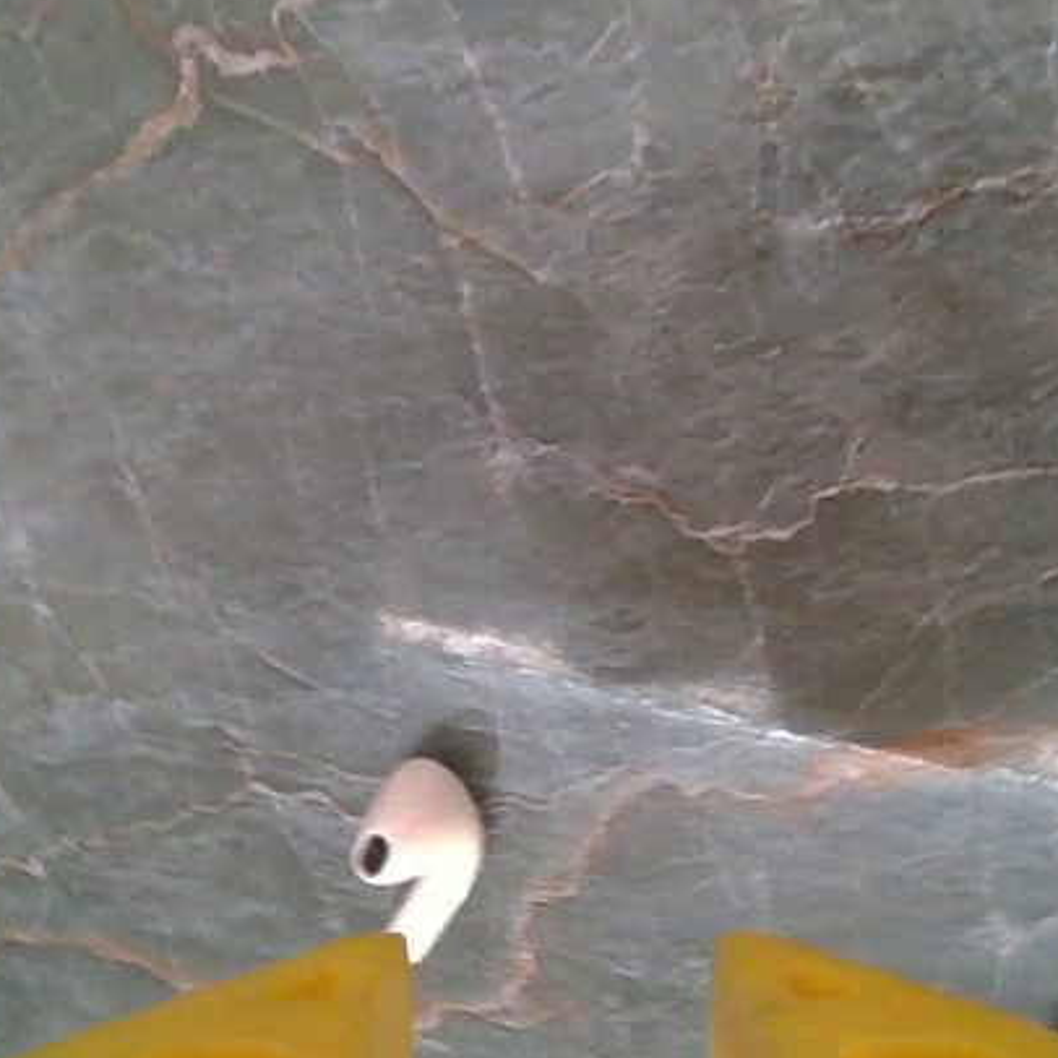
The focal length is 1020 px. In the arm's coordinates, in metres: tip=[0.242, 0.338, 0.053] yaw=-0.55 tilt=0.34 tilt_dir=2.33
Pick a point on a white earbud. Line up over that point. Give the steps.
White earbud: at (423, 827)
Spot straight below the gripper: (652, 793)
Offset right in the image ~ -0.025 m
Offset up in the image ~ -0.002 m
Image right, in the arm's axes = (cos(yaw), sin(yaw)) = (cos(-0.55), sin(-0.55)) = (0.853, -0.523)
Image up, in the arm's axes = (-sin(yaw), cos(yaw)) = (0.523, 0.853)
Move = offset right * image right + offset up * image up = -0.025 * (0.853, -0.523) + (-0.002) * (0.523, 0.853) = (-0.022, 0.011) m
Goal = tip + move = (0.242, 0.338) + (-0.022, 0.011) = (0.220, 0.349) m
Distance to move = sqrt((-0.022)**2 + 0.011**2) = 0.025 m
Lined up already (within 0.02 m)? 0.025 >= 0.02, so no
